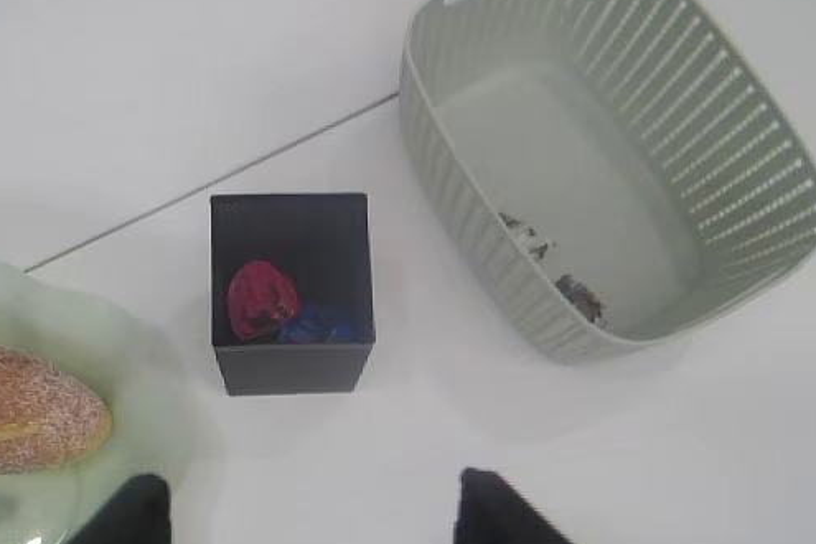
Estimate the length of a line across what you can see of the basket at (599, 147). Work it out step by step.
Actual span ≈ 16.7 cm
Opposite edges: (455, 240), (732, 49)
Apparent span = √((732 − 455)² + (240 − 49)²) = 336 px
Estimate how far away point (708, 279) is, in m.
0.465
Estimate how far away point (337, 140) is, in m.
0.488
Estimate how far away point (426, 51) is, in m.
0.445
